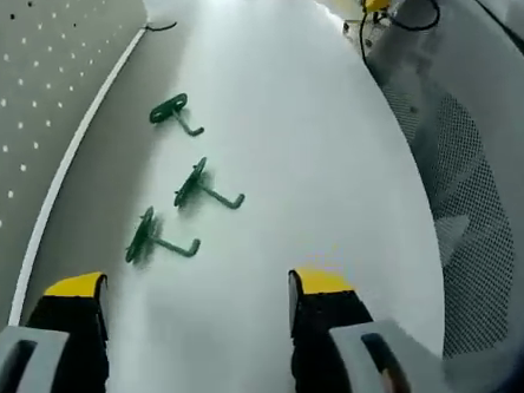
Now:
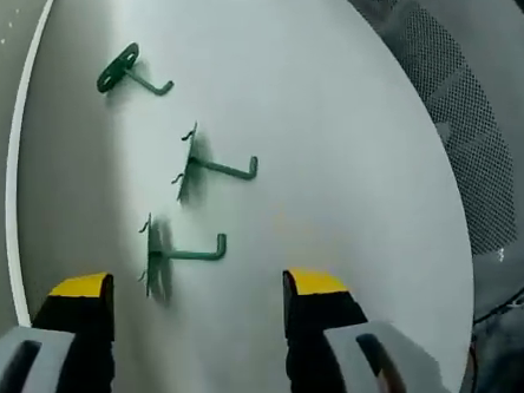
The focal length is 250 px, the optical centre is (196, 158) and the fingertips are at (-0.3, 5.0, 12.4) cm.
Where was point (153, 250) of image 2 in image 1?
[145, 233]
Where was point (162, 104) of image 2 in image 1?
[191, 141]
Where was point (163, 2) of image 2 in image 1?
[221, 65]
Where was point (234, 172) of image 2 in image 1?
[223, 200]
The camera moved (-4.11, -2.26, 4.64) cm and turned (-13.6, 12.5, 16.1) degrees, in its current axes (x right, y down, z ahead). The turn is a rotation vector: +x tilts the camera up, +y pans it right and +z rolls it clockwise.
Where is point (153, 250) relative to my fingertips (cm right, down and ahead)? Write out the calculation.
In image 1: (145, 233)
Lens distortion: small
With the camera's turn undone = (145, 233) rotated by (13.6, -12.5, -16.1) degrees = (105, 194)
Shift in y = 194 - 250 = -56 px
Pixels from centre = 194 - 158 = 36 px
Depth = (focal length · move down - pixels from centre · move ahead) / shift = (250 · (-2.26) - 36 · 4.64) / (-56) = (-565 - 167.04) / (-56) = -732.04 / (-56) = 13.1 cm
Right of the camera ≈ -2.3 cm
Down from the camera ≈ 5.1 cm
From the fingertips = (right, down, depth) - fingertips = (-2.3, 5.1, 13.1) - (-0.3, 5.0, 12.4) = (-2.0, 0.1, 0.7) cm
Is that point where the fingertips would close? maybe
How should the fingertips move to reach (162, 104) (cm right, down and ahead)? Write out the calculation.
In image 1: (191, 141)
Lens distortion: small
With the camera's turn undone = (191, 141) rotated by (13.6, -12.5, -16.1) degrees = (121, 89)
Shift in x = 121 - 162 = -41 px
Pixels from centre = 121 - 196 = -75 px
Depth = (focal length · move right - pixels from centre · move ahead) / shift = (250 · (-4.11) - (-75) · 4.64) / (-41) = (-1027.5 - (-348)) / (-41) = -679.5 / (-41) = 16.6 cm
Right of the camera = (x - centre x) · depth / focal length = (162 - 196) · 16.6 / 250 = -2.3 cm
Down from the camera = (y - centre y) · depth / focal length = (104 - 158) · 16.6 / 250 = -3.6 cm
From the fingertips = (right, down, depth) - fingertips = (-2.3, -3.6, 16.6) - (-0.3, 5.0, 12.4) = (-2.0, -8.6, 4.2) cm
Is that point where the fingertips would close? no
